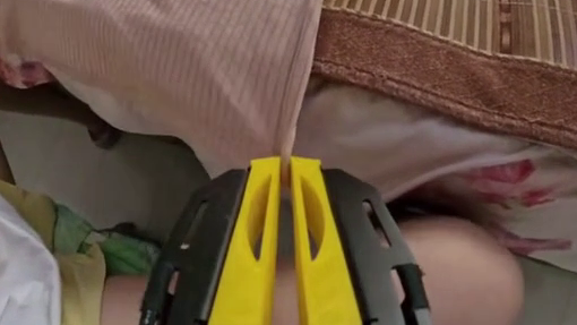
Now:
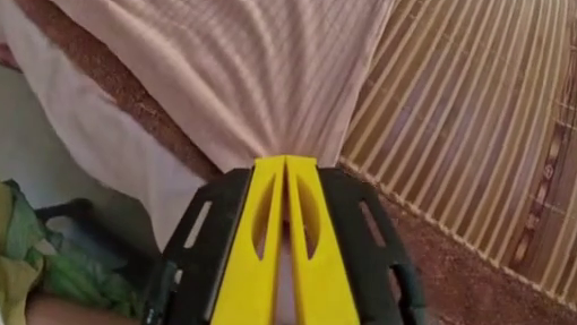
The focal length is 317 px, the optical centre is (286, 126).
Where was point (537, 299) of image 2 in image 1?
[541, 69]
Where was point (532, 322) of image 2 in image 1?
[544, 92]
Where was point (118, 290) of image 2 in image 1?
hidden
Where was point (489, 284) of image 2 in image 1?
[487, 71]
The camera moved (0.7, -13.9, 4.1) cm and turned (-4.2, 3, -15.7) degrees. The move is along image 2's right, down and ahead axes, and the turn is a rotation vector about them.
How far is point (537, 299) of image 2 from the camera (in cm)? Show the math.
Match in image 1: (541, 69)
Lens distortion: too large to triangulate
Depth ≈ 18.1 cm
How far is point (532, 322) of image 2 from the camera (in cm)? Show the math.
Match in image 1: (544, 92)
Lens distortion: too large to triangulate
Depth ≈ 17.5 cm
